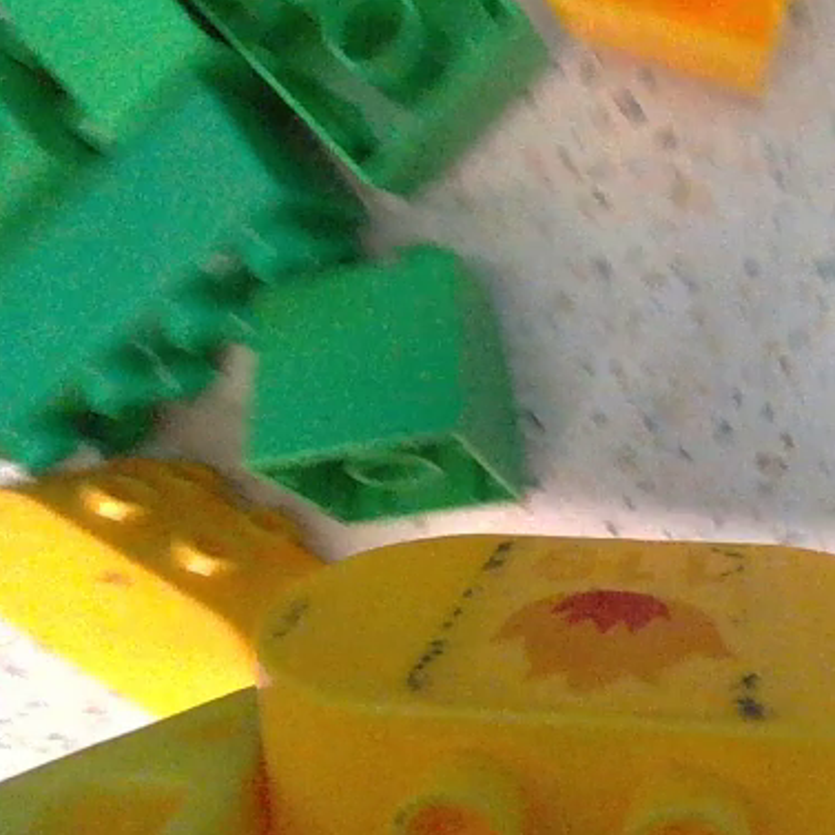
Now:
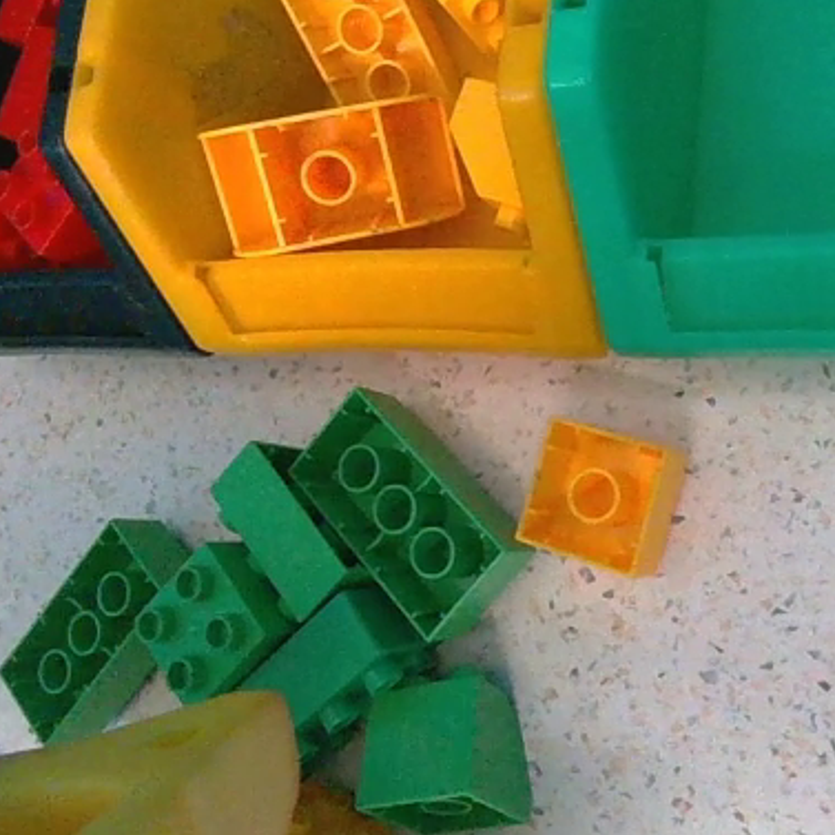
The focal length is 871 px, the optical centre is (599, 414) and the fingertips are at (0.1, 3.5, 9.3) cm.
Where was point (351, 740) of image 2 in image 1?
[207, 385]
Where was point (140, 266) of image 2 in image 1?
out of view
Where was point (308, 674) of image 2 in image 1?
[128, 236]
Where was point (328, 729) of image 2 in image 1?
[172, 339]
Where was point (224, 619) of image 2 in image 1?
out of view
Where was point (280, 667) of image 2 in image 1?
[69, 225]
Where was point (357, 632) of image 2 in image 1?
[229, 150]
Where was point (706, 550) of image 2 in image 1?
out of view
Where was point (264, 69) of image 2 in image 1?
out of view
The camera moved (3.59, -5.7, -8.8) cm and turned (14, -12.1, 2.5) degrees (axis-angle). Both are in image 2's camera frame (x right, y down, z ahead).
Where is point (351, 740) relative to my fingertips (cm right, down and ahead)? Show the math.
Same point in image 1: (207, 385)
Lens distortion: small
With the camera's turn undone = (207, 385) rotated by (-14, 12.1, -2.5) degrees = (410, 609)
Parallax in y = 609 − 740 = -131 px
Pixels from centre = 609 − 414 = 195 px
Depth = (focal length × move down − pixels from centre × move ahead) / parallax = (871 × (-5.7) − 195 × (-8.8)) / (-131) = (-4964.7 − (-1716)) / (-131) = -3248.7 / (-131) = 24.8 cm
Right of the camera = (x − centre x) × depth / focal length = (351 − 599) × 24.8 / 871 = -7.1 cm
Down from the camera = (y − centre y) × depth / focal length = (740 − 414) × 24.8 / 871 = 9.3 cm
Offset = (right, down, depth) − fingertips = (-7.1, 9.3, 24.8) − (0.1, 3.5, 9.3) = (-7.2, 5.8, 15.5) cm
Between the fingers? no
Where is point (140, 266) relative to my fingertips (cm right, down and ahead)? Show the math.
Same point in image 1: out of view, so can't triangulate
Depth ≈ 22.5 cm
Right of the camera ≈ -12.0 cm
Down from the camera ≈ -3.9 cm
Offset = (right, down, depth) − fingertips = (-12.0, -3.9, 22.5) − (0.1, 3.5, 9.3) = (-12.1, -7.4, 13.2) cm
Between the fingers? no
